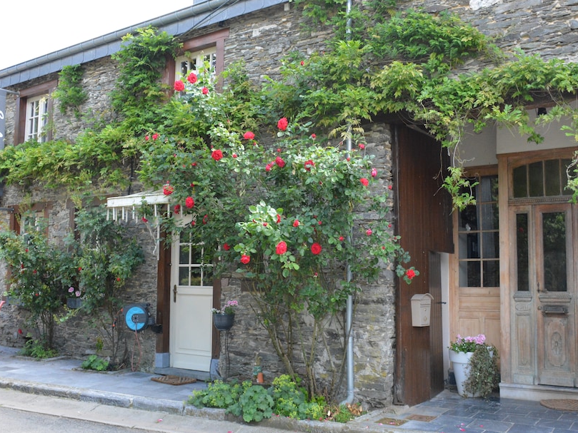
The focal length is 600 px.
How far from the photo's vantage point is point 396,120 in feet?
22.4

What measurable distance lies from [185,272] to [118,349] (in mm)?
1612

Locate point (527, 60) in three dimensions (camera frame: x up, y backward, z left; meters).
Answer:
(1.54, -5.80, -2.35)

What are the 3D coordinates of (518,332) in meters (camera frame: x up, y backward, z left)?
(-1.45, -7.43, -2.86)

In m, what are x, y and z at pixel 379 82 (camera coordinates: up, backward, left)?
(1.48, -6.51, -0.99)

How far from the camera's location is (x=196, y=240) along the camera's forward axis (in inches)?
271

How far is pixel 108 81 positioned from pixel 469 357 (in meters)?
7.25

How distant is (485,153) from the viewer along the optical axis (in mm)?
8028

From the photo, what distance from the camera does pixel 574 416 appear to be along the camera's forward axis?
6.37 m

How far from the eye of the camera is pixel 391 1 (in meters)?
6.92

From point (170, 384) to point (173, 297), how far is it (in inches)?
60.1

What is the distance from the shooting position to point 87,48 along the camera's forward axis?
10.4 m

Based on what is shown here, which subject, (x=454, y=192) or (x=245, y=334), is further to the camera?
(x=245, y=334)

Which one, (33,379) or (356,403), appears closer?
(356,403)

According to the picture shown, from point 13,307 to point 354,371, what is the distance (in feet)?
24.5

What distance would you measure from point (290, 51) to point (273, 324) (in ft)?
11.4

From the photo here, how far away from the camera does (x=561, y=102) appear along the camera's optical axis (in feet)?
19.6

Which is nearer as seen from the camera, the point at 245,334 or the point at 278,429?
the point at 278,429

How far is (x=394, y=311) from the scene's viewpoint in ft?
22.2

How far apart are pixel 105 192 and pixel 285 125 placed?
15.1 feet

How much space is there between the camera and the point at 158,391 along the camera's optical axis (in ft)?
25.1
